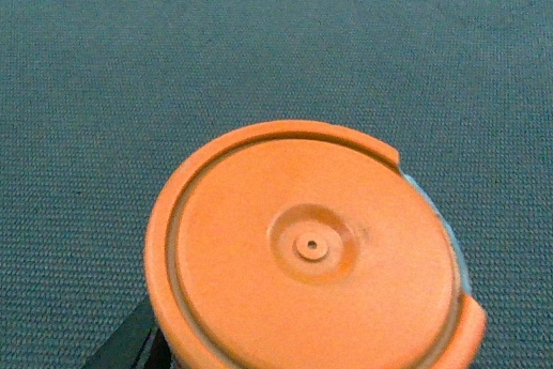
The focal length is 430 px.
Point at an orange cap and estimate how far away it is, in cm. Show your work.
Position in the image: (316, 313)
Opposite edges: (166, 337), (442, 225)
Apparent size = √((442 - 166)² + (337 - 225)²) = 298 px
Physical size ≈ 4.5 cm
Distance from the camera = focal length × physical size / apparent size = 430 × 4.5 / 298 = 6.5 cm
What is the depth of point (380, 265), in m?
0.063
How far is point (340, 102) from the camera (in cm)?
19.2
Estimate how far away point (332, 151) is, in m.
0.071
